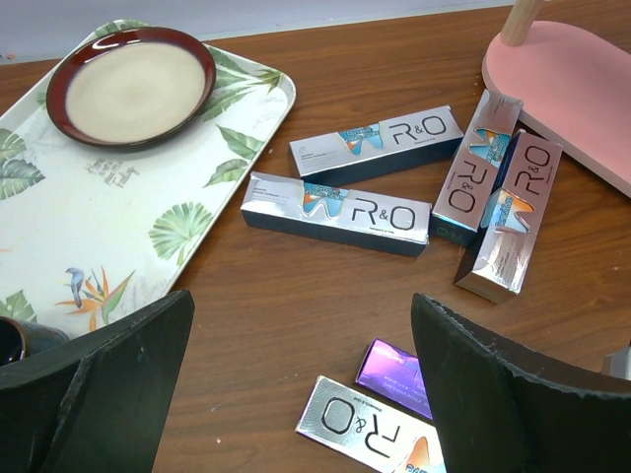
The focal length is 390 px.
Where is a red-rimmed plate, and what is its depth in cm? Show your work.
Location: (134, 84)
Edges: (46, 104), (215, 71)
Size in pixels = sqrt((215 - 46)^2 + (104 - 71)^2) = 172 px
True size ≈ 20.1 cm
Distance from the camera = focal length * true size / size in pixels = 390 * 20.1 / 172 = 45.6 cm
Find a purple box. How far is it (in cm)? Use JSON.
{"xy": [388, 371], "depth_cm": 31.0}
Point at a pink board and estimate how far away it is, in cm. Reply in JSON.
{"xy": [570, 76], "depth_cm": 47.2}
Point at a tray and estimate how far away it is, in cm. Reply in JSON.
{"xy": [104, 226], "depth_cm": 40.8}
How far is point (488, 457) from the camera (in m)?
0.083
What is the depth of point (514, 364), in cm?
8.2
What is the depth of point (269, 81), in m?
0.495
